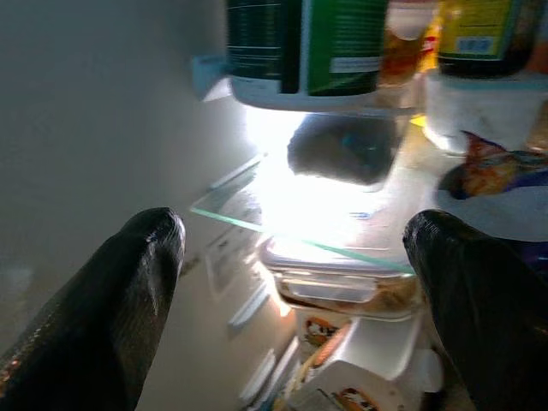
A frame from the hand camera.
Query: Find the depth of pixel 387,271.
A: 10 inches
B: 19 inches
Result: A: 10 inches
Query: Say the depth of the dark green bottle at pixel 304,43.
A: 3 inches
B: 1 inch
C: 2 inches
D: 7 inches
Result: D: 7 inches
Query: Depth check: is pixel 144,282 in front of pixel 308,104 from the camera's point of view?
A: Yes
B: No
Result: A: Yes
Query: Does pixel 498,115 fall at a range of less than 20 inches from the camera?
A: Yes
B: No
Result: A: Yes
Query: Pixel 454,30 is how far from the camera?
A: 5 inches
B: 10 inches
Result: B: 10 inches
